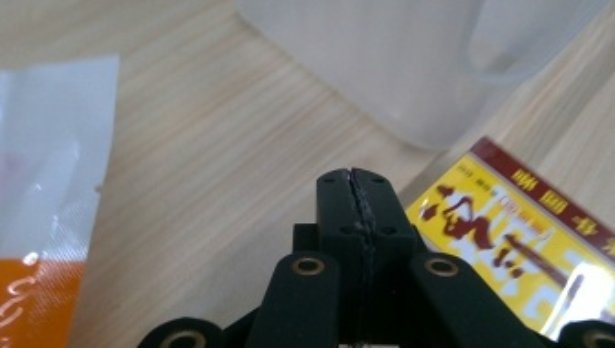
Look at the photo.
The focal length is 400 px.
- From the viewpoint of this shot, is point (x=288, y=167) under 30 cm away? Answer yes or no.
- Yes.
- please estimate depth for point (x=614, y=26)
Use a full sentence.
- The distance from the camera to point (x=614, y=26) is 21.0 cm.
- Taking depth into account, what's the distance between point (x=385, y=315) and point (x=216, y=43)? Use a full sentence.
- The vector from point (x=385, y=315) to point (x=216, y=43) has a length of 15.3 cm.
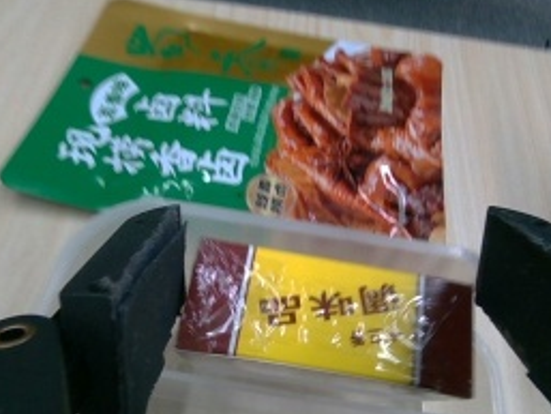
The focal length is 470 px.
- From the viewpoint of this shot, is the yellow-and-brown wrapped packet at pixel (x=324, y=316) under 13 cm away? Answer yes or no.
- Yes.
- please estimate depth for point (x=356, y=41)
Use a full sentence.
- The distance from the camera to point (x=356, y=41) is 32.6 cm.
- Taking depth into account, what's the distance between the yellow-and-brown wrapped packet at pixel (x=324, y=316) and point (x=279, y=324)? Use a full sentence.
- The vector from the yellow-and-brown wrapped packet at pixel (x=324, y=316) to point (x=279, y=324) has a length of 0.8 cm.
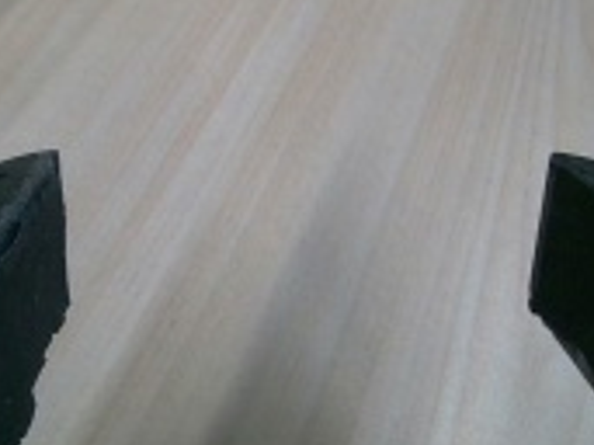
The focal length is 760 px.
- From the viewpoint of this shot, is point (x=147, y=43) under 6.8 cm away? Answer yes or no.
- No.
- please estimate depth for point (x=227, y=147)
Use a full sentence.
- The distance from the camera to point (x=227, y=147) is 15.6 cm.
- Taking depth into account, what's the distance between point (x=498, y=137) and point (x=227, y=147)? Use a full sentence.
- The vector from point (x=498, y=137) to point (x=227, y=147) has a length of 6.2 cm.
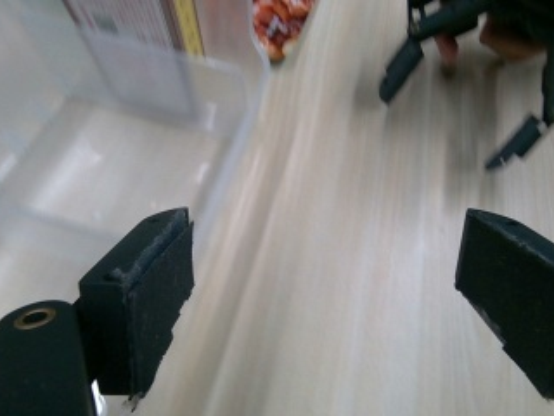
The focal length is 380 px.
- From the viewpoint of this shot, is the bin wall at pixel (x=141, y=96) under 60 cm away? Answer yes or no.
- Yes.
- please estimate depth for point (x=485, y=54)
Use a full sentence.
- The distance from the camera to point (x=485, y=54) is 31.1 cm.
- Taking depth into account, what's the distance between the bin wall at pixel (x=141, y=96) and point (x=212, y=373)? Use a full sentence.
- The vector from the bin wall at pixel (x=141, y=96) to point (x=212, y=373) has a length of 16.6 cm.
